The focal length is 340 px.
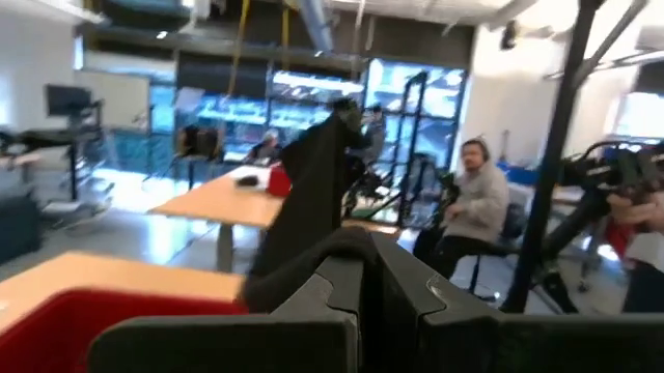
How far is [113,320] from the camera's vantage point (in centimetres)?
70.3

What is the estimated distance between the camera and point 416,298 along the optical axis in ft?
0.21

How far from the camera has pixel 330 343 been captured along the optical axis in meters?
0.04

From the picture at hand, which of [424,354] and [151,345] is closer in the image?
[151,345]

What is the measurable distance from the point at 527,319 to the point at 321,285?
0.04 m

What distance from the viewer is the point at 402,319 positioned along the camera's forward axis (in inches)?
2.72

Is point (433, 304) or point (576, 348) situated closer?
point (576, 348)

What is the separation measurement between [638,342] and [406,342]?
0.04m

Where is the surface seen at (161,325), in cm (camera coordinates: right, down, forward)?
(-1.8, 1.4, 3.5)

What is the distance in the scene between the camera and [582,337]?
0.04 meters

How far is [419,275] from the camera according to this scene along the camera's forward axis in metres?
0.07

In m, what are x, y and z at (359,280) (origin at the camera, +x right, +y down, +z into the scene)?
(0.005, 0.019, 0.072)

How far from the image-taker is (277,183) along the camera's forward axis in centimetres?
170.8

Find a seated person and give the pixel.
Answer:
(472, 202)

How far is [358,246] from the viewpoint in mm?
92

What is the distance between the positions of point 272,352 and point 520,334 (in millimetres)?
26

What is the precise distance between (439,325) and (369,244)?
0.04m
